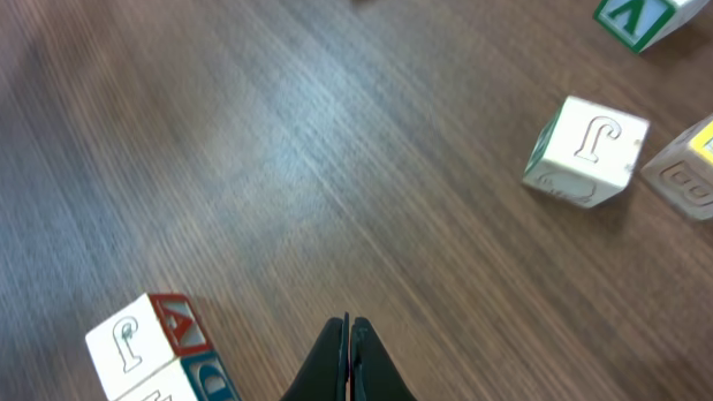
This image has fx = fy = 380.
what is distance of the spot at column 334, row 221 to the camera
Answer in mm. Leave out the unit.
176

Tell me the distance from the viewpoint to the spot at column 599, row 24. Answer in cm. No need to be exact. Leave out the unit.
19

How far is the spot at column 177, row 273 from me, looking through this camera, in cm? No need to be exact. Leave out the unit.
18

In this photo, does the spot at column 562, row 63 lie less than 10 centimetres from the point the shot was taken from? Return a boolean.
False

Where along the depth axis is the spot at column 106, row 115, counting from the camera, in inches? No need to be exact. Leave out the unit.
8

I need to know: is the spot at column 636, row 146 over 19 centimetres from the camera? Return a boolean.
False

